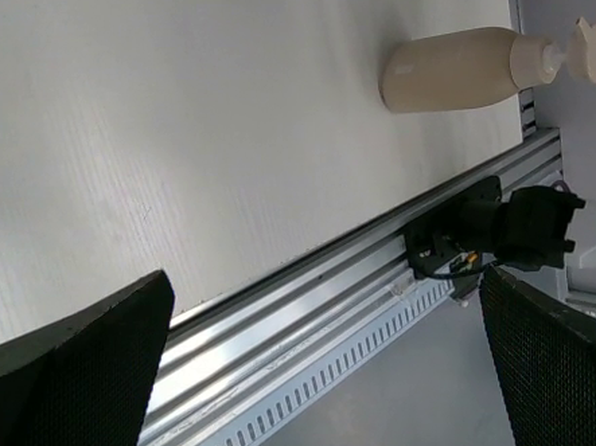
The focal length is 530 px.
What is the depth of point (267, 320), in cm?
47.2
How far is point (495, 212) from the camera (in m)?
0.603
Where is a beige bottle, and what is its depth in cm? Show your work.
Location: (476, 67)
Opposite edges: (489, 27), (500, 101)
Apparent size = sqrt((500 - 489)^2 + (101 - 27)^2) = 75 px
True size: about 6.8 cm
Depth = focal length * true size / apparent size = 530 * 6.8 / 75 = 48.1 cm
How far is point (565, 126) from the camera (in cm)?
83.4
